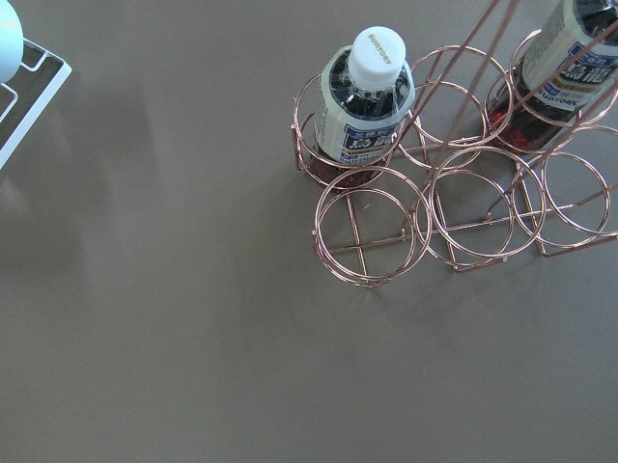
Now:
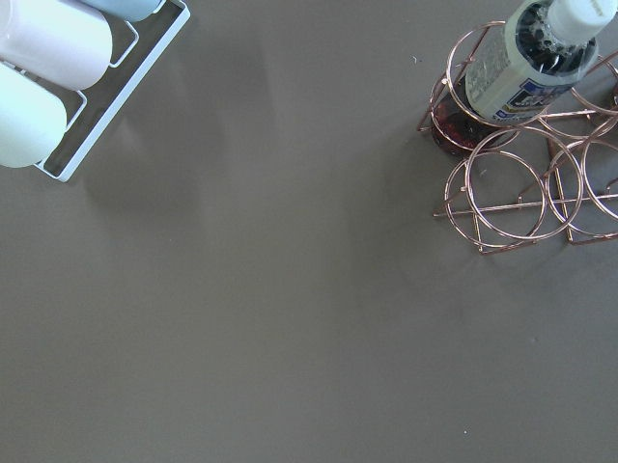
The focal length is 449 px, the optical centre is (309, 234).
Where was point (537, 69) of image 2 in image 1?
[352, 115]
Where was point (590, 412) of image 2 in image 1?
[486, 442]
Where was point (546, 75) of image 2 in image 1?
[361, 120]
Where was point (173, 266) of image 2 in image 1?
[57, 325]
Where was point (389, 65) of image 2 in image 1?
[270, 107]
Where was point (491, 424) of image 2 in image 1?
out of view
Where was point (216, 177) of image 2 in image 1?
[100, 230]
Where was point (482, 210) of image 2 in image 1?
[367, 245]
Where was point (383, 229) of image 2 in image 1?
[270, 270]
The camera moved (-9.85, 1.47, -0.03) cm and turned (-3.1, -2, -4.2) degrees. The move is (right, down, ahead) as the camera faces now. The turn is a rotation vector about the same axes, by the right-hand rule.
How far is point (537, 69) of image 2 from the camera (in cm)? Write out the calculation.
Same point in image 1: (352, 115)
Lens distortion: small
Without the rotation = (352, 115) rotated by (3.1, 2, 4.2) degrees = (378, 92)
Shift in x = 378 - 537 = -159 px
Pixels from centre = 378 - 309 = 69 px
Depth = (focal length × move right - pixels from centre × move ahead) / shift = (449 × (-9.85) - 69 × (-0.03)) / (-159) = (-4422.65 - (-2.07)) / (-159) = -4420.58 / (-159) = 27.8 cm
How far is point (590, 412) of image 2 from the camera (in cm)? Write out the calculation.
Same point in image 1: (486, 442)
Lens distortion: small
Without the rotation = (486, 442) rotated by (3.1, 2, 4.2) degrees = (485, 429)
Shift in x = 485 - 590 = -105 px
Pixels from centre = 485 - 309 = 176 px
Depth = (focal length × move right - pixels from centre × move ahead) / shift = (449 × (-9.85) - 176 × (-0.03)) / (-105) = (-4422.65 - (-5.28)) / (-105) = -4417.37 / (-105) = 42.1 cm
